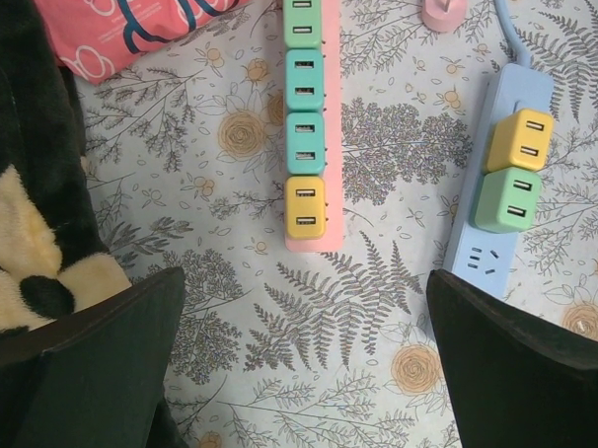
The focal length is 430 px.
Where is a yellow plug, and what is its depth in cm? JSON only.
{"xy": [521, 139], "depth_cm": 28.2}
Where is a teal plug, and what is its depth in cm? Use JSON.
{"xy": [509, 192], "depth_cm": 27.9}
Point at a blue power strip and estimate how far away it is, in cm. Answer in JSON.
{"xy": [481, 250], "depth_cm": 32.2}
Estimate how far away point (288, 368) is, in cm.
33.8
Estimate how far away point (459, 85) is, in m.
0.359
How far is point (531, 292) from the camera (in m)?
0.351
